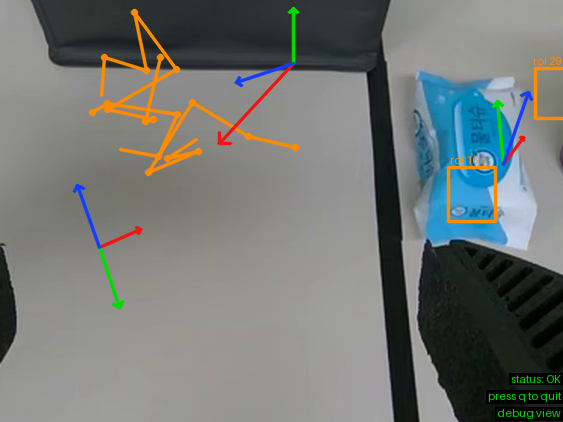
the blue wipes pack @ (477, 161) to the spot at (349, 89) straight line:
145 millimeters
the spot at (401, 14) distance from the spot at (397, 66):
65 millimeters
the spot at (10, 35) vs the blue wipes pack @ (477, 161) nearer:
the blue wipes pack @ (477, 161)
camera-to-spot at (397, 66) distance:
554 millimeters
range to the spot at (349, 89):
539 millimeters
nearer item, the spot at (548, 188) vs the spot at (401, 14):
the spot at (548, 188)
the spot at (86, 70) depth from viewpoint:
532 millimeters
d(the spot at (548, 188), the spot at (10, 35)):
500 millimeters
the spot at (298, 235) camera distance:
474 millimeters
